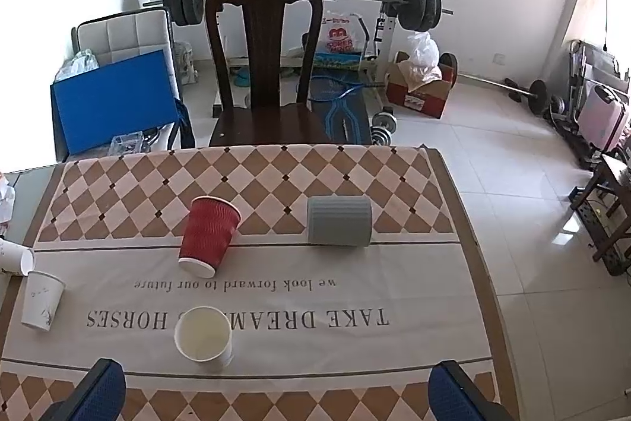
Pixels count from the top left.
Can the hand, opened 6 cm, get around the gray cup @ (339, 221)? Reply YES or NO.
NO
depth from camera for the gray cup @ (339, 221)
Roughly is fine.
56 cm
